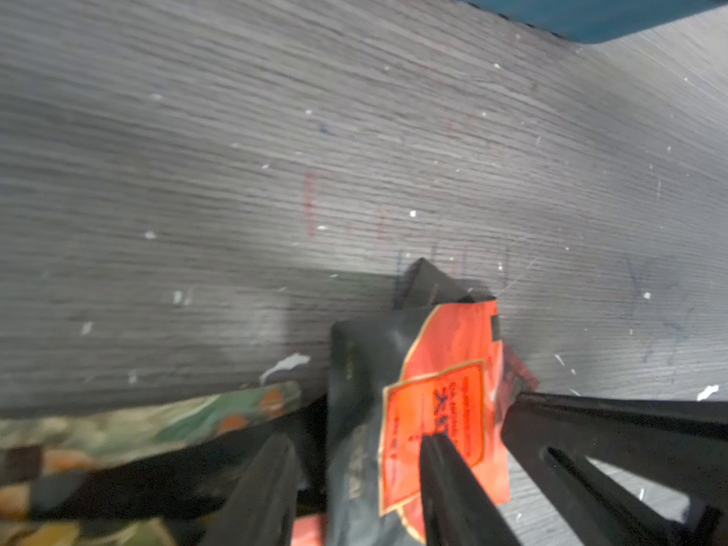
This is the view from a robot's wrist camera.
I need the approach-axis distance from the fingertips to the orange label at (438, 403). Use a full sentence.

Projected onto the approach axis, the distance from the fingertips to the orange label at (438, 403) comes to 0.8 inches.

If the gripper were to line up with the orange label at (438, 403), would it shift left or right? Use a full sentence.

To line up with the orange label at (438, 403), the gripper must shift right.

